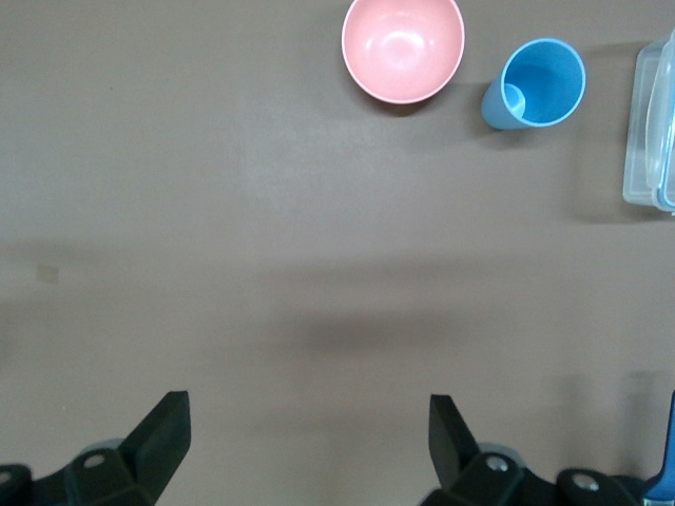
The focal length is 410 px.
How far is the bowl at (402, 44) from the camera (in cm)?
45.1
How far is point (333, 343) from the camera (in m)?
0.551
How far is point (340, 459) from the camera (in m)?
0.575
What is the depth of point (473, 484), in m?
0.096
